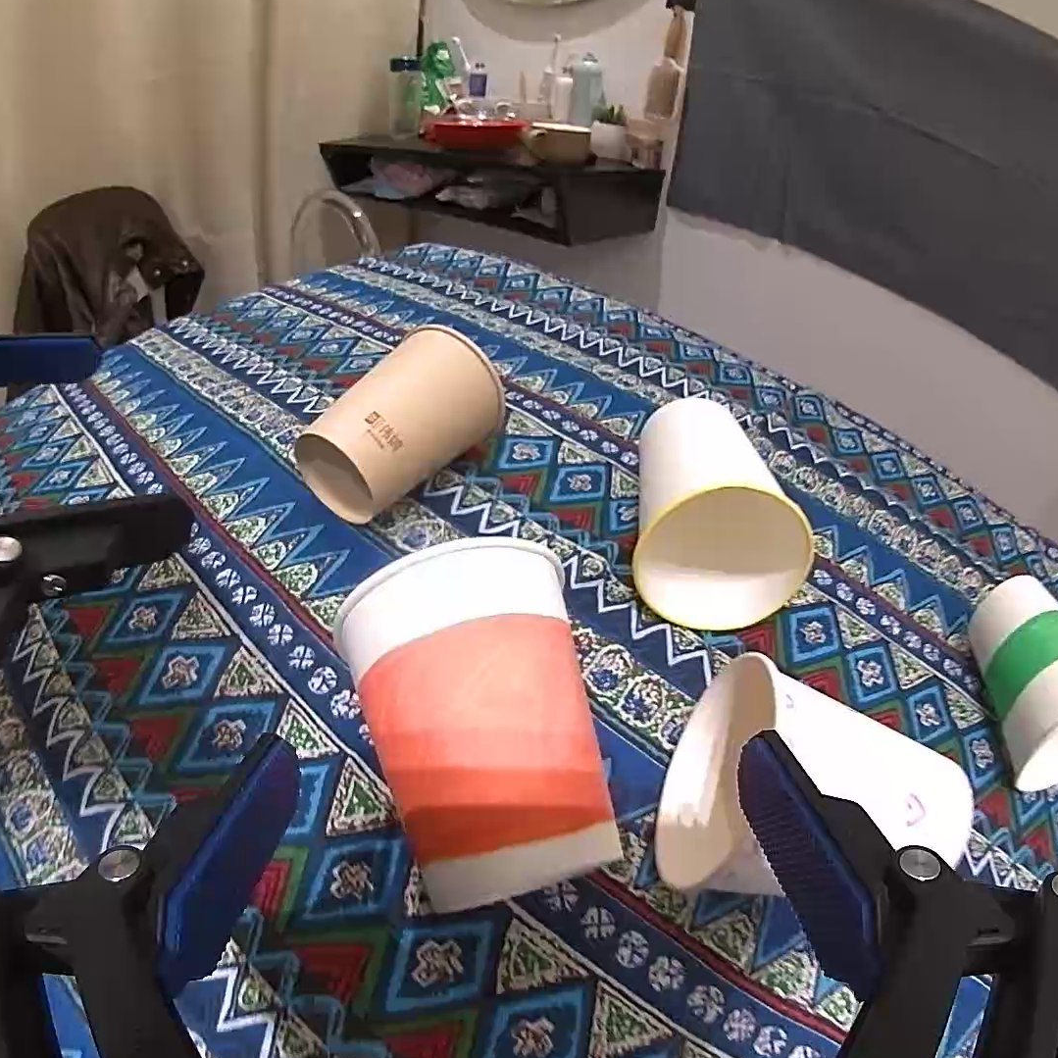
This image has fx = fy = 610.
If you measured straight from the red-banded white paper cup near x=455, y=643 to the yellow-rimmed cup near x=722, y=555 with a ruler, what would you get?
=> 13.2 cm
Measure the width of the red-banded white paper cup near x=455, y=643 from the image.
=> 5.7 cm
